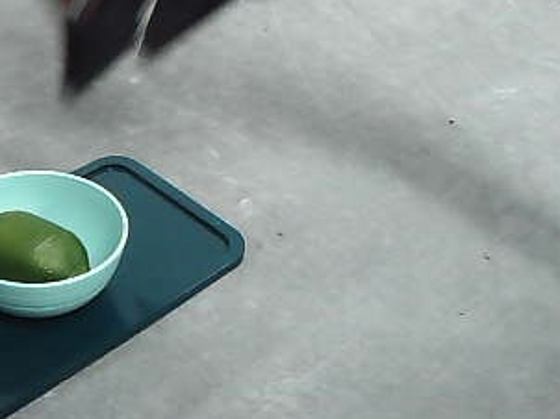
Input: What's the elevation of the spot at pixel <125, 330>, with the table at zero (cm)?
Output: 0.0
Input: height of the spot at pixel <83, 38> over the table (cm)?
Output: 19.7
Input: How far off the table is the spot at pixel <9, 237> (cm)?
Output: 4.8
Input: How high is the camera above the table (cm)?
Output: 42.9
